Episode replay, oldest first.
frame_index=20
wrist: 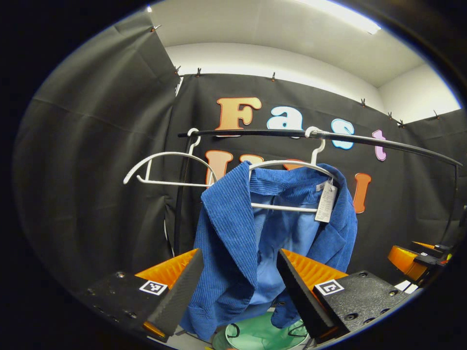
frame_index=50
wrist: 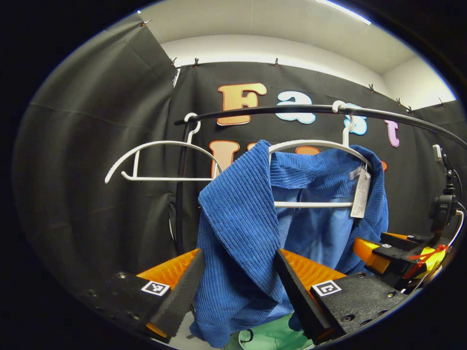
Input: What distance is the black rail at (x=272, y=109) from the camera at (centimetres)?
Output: 27.3 centimetres.
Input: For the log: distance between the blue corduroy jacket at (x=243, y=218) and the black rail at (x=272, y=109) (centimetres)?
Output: 24.4 centimetres.
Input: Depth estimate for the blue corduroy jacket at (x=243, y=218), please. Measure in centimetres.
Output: 13.7 centimetres.
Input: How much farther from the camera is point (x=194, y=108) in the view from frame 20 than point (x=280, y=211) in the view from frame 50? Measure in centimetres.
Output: 82.2 centimetres.
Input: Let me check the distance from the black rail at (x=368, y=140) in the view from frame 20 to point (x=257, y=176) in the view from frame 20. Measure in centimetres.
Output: 26.5 centimetres.
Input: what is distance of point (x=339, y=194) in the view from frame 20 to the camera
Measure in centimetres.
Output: 27.6 centimetres.
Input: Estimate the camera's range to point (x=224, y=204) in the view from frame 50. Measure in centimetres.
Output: 14.0 centimetres.
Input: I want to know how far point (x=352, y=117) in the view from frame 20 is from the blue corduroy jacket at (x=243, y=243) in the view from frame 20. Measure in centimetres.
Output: 113.3 centimetres.
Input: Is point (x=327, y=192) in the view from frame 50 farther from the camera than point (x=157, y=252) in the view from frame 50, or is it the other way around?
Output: Point (x=157, y=252) in the view from frame 50.
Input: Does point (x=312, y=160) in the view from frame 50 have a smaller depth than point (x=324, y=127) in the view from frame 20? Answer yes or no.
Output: Yes.
